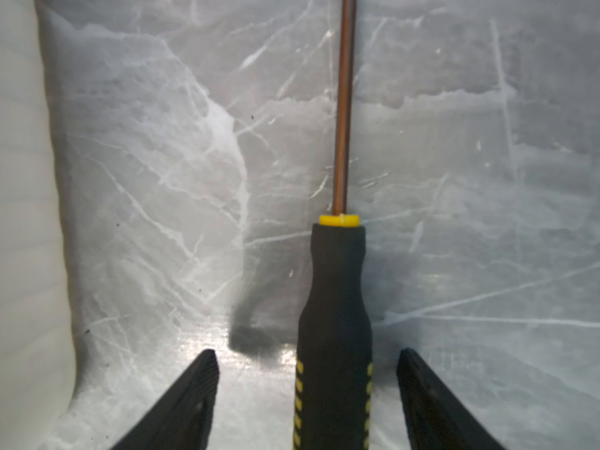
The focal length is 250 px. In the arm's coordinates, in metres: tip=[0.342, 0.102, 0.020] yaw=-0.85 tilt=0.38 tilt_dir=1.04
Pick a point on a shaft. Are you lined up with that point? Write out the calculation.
Shaft: at (341, 167)
Going straight down, the gripper lands at: (310, 362)
Error right in the picture ≈ 0.010 m
Error up in the picture ≈ 0.068 m
Picture right, in the arm's axes = (cos(yaw), sin(yaw)) = (cos(-0.85), sin(-0.85)) = (0.660, -0.751)
Picture up, in the arm's axes = (-sin(yaw), cos(yaw)) = (0.751, 0.660)
Move = error right × picture right + error up × picture up = 0.010 × (0.660, -0.751) + 0.068 × (0.751, 0.660) = (0.058, 0.037) m
New position = tip + move = (0.342, 0.102) + (0.058, 0.037) = (0.400, 0.139) m
Distance to move = √(0.058² + 0.037²) = 0.069 m
Lined up (within 0.02 m)? 0.069 ≥ 0.02, so no
